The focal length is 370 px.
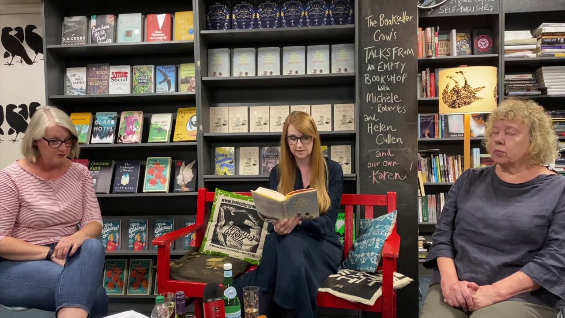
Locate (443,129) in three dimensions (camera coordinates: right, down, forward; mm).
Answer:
(1385, -256, 3164)

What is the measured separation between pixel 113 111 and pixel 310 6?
187 centimetres

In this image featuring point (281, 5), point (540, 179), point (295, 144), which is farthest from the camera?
point (281, 5)

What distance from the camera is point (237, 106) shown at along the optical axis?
3.07 m

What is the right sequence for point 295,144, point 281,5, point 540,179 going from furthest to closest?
point 281,5 → point 295,144 → point 540,179

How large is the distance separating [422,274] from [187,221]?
6.81 feet

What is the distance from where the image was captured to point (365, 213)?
7.43ft

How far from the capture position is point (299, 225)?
1.93m

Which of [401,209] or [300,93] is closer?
[401,209]

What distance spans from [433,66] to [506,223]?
210 centimetres

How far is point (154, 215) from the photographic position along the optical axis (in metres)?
3.17

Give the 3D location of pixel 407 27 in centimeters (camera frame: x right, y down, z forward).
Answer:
(76, -80, 224)

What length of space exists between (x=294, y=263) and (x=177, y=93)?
168cm

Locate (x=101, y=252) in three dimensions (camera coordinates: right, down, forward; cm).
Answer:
(-82, 42, 166)

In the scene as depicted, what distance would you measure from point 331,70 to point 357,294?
1.74 metres

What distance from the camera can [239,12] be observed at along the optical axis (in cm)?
287

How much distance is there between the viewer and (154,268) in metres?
2.99

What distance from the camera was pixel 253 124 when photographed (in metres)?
2.95

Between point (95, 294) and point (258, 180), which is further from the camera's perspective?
point (258, 180)

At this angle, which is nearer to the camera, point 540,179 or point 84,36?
point 540,179

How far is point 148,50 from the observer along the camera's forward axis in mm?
2980

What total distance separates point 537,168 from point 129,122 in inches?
109

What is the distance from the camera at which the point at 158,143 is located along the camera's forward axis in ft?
9.40
